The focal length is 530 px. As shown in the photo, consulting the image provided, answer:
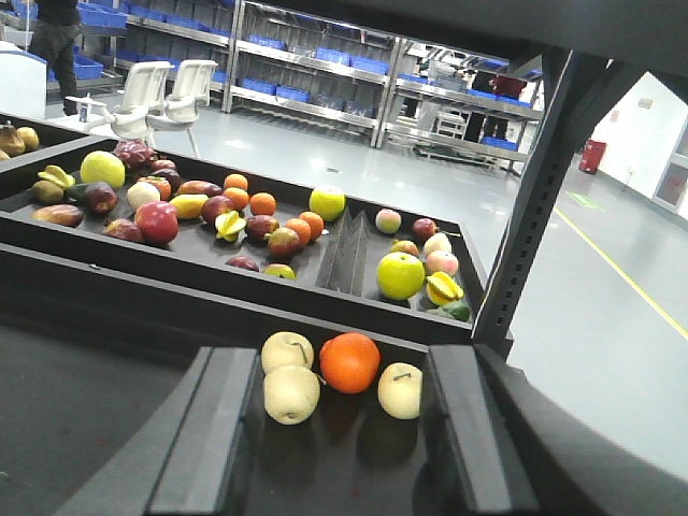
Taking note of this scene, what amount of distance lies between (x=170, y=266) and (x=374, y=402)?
46.7 centimetres

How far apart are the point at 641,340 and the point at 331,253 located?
2.670 meters

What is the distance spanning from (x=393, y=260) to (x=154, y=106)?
2.353 m

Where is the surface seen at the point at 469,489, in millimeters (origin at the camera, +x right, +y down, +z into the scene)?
(20, 39, 84)

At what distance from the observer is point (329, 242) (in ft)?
4.765

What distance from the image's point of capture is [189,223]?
4.541 ft

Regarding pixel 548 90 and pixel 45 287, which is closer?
pixel 548 90

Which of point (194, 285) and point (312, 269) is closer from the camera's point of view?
point (194, 285)

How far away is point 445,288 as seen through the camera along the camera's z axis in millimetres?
1209

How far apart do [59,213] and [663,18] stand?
1120 mm

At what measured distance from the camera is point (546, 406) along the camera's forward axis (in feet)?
0.303

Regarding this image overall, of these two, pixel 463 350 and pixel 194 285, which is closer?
pixel 463 350

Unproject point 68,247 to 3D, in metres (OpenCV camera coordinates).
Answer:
(-0.523, 0.014, 1.025)

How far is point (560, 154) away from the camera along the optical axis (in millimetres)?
818

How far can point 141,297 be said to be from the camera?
3.022ft

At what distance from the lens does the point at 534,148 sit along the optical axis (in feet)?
2.759

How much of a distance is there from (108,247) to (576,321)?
9.668 ft

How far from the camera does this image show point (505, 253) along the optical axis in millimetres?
878

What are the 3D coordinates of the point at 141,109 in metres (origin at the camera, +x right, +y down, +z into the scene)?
(-1.089, -0.715, 2.904)

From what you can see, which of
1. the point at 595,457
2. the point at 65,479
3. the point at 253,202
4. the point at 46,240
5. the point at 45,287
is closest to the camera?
the point at 595,457

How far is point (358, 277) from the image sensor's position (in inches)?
48.26

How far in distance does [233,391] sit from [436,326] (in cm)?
94.1

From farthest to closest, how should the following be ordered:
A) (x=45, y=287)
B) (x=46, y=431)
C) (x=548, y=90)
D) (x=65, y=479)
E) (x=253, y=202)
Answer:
(x=253, y=202)
(x=45, y=287)
(x=548, y=90)
(x=46, y=431)
(x=65, y=479)
